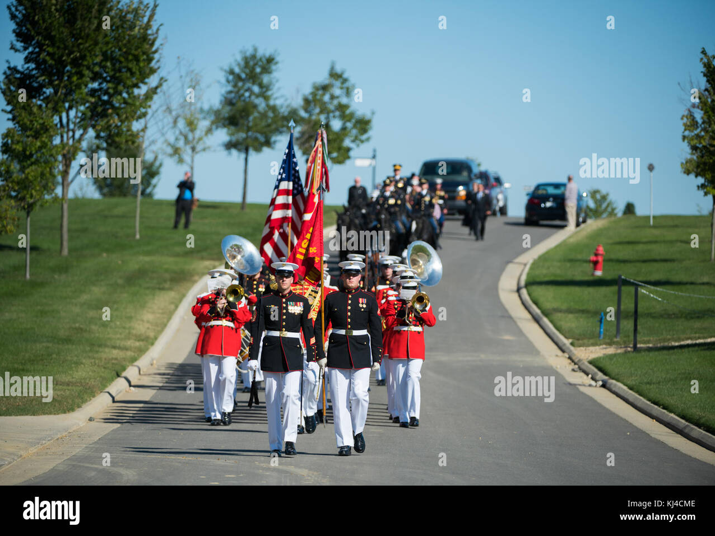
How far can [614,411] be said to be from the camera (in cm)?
1315

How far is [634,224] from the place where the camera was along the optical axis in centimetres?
4213

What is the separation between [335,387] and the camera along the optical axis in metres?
10.4

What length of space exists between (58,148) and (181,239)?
344 inches

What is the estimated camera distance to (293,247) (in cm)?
1542

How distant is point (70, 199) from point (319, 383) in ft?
134

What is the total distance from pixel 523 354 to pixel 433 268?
4588 millimetres

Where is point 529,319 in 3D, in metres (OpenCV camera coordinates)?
(4.24, 1.27, 22.71)

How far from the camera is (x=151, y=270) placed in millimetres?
26605

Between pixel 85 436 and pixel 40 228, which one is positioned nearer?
pixel 85 436

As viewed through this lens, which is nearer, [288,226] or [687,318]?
[288,226]

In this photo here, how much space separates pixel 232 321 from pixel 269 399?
2.63m

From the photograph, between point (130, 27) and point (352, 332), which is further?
point (130, 27)

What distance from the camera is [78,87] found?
2692cm

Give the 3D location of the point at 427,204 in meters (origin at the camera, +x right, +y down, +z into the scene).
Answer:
(2.07, -1.90, 27.37)

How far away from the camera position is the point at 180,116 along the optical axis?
38607mm

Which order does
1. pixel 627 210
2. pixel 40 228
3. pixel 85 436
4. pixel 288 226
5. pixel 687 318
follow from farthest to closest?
1. pixel 627 210
2. pixel 40 228
3. pixel 687 318
4. pixel 288 226
5. pixel 85 436

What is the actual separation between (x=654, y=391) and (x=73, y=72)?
776 inches

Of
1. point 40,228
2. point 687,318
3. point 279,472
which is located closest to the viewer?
point 279,472

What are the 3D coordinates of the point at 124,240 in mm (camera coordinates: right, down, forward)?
(-8212, -968, 32546)

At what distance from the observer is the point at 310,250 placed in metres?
13.0

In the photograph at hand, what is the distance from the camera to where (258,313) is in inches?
405
